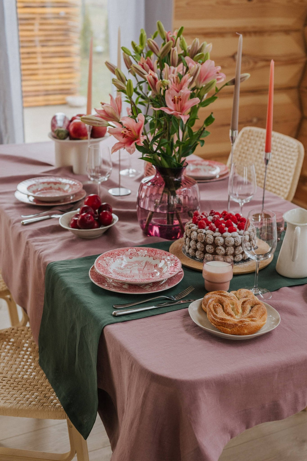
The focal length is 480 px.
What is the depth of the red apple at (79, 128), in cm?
178.9
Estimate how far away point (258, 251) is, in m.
1.00
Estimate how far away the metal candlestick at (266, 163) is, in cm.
122.7
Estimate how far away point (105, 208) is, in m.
1.38
